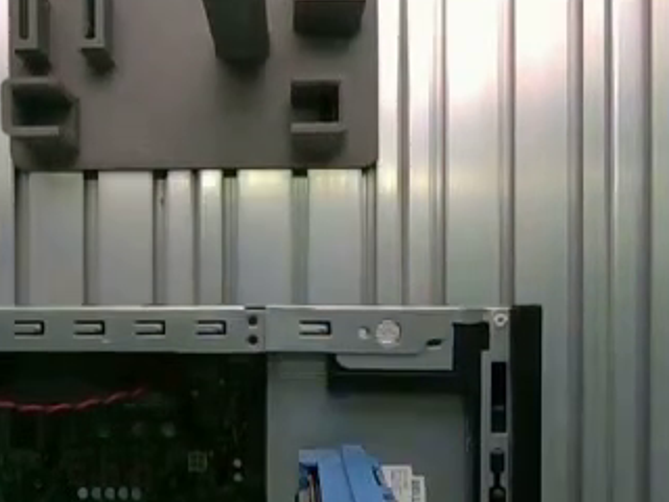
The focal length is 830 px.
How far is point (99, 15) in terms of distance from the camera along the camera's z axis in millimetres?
460

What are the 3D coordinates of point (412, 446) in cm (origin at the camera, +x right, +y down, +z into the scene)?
(3.0, 7.5, 31.1)

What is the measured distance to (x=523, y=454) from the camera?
0.301 meters

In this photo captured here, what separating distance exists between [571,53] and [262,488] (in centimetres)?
30.5

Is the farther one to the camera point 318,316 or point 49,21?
point 49,21

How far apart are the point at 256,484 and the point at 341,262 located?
13.4 cm

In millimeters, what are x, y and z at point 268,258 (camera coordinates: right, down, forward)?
(-38, 5, 476)

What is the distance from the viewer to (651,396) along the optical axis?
475mm

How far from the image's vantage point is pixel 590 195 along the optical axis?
0.486 metres

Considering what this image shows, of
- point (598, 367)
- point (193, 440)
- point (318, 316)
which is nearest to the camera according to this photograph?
point (318, 316)

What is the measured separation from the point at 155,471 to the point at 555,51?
330 millimetres

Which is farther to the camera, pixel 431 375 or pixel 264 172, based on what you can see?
pixel 264 172

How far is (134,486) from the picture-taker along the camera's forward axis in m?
0.440

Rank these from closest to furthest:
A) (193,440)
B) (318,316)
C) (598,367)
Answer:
(318,316) → (193,440) → (598,367)

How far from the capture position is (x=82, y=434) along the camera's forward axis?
0.443 metres

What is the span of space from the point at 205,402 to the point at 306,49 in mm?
207

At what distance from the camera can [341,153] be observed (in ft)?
1.569

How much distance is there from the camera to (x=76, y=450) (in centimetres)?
44.2

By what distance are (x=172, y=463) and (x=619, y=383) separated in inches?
10.19

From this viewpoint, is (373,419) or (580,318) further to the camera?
(580,318)

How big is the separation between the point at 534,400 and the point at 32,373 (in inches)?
7.39

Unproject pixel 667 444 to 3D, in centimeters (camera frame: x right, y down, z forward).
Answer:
(19.4, 11.2, 47.3)

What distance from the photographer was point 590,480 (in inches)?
18.45
